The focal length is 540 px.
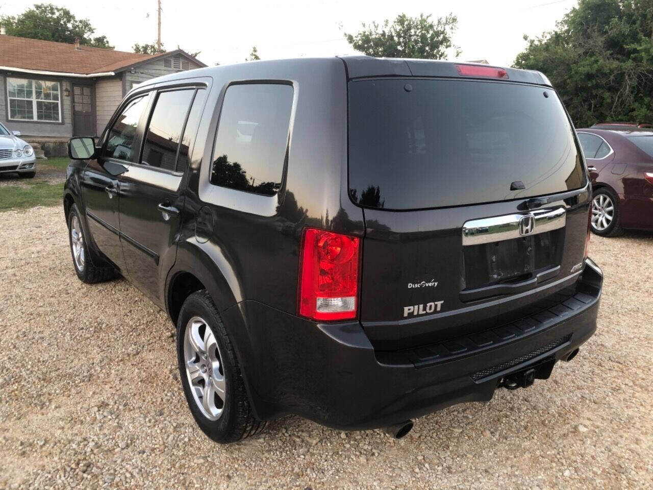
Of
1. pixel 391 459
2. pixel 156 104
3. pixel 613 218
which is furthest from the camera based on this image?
pixel 613 218

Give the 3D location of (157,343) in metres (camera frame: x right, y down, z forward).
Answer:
(-1.23, 0.72, 3.95)

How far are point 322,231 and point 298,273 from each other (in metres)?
0.20

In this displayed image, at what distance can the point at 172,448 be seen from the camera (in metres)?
2.75

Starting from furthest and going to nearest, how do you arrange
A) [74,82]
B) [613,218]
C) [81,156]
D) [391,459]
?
[74,82]
[613,218]
[81,156]
[391,459]

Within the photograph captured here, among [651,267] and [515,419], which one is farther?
[651,267]

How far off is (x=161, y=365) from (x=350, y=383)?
1990mm

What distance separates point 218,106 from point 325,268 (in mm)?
1211

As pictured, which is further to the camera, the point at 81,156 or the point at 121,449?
the point at 81,156

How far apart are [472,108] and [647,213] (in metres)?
6.22

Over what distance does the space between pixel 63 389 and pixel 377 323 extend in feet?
7.38

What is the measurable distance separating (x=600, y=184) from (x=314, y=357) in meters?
7.18

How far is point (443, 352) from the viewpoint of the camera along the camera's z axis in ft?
7.24

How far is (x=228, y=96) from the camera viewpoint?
2.73 metres

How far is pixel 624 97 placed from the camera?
64.6 ft

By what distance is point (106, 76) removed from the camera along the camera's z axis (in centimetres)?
2239

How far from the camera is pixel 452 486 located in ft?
8.19

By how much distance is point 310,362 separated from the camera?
6.98ft

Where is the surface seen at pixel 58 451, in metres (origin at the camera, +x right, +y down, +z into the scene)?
(-1.34, 1.03, 2.71)

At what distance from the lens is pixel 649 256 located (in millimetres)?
6898

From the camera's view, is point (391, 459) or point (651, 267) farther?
point (651, 267)

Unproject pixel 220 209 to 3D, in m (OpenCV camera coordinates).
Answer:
(-0.49, -0.16, 2.52)

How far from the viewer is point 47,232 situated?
767cm
